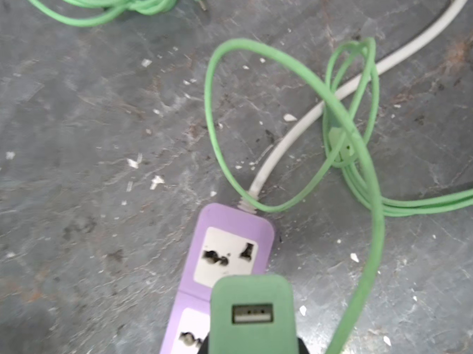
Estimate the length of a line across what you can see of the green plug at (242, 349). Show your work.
Actual span ≈ 2.6 cm
Opposite edges: (208, 349), (299, 349)
Apparent span = 299 - 208 = 91 px
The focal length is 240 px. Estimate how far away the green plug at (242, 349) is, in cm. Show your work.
Distance = focal length * actual span / apparent span = 240 * 2.6 / 91 = 6.9 cm
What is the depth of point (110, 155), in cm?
19.1
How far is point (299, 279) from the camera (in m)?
0.171
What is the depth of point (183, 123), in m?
0.185
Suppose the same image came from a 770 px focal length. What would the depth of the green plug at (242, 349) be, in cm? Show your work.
Distance = focal length * actual span / apparent span = 770 * 2.6 / 91 = 22.0 cm
